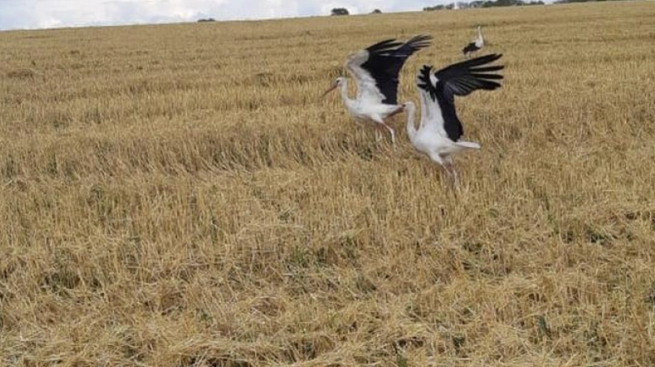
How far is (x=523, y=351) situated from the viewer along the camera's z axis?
142 inches

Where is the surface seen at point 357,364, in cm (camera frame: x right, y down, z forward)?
(14, 86, 354)

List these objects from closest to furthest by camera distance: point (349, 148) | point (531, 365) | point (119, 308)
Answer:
point (531, 365) < point (119, 308) < point (349, 148)

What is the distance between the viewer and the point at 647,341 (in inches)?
141

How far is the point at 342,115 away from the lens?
951cm

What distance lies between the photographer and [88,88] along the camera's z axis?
13.2 metres

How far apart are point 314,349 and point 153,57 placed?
17.5 metres

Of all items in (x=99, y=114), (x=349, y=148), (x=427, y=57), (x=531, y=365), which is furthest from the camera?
(x=427, y=57)

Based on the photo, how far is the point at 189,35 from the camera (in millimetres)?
31493

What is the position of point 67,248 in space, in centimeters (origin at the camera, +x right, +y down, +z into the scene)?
(-182, 45, 519)

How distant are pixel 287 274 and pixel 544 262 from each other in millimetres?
1637

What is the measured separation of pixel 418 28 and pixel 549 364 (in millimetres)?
26162

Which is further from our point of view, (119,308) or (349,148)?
(349,148)

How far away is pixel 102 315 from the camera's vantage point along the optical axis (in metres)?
4.22

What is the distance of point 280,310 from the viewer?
13.9 ft

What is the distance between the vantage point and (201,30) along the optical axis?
3589 cm

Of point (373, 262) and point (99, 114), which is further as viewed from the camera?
point (99, 114)

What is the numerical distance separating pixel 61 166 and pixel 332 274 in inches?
174

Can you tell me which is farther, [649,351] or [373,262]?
[373,262]

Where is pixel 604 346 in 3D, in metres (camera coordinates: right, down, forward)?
(1.36, 0.80, 3.64)

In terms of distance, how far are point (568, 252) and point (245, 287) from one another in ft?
6.88

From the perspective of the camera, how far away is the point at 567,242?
511 centimetres

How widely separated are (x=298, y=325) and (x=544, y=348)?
1.27 metres
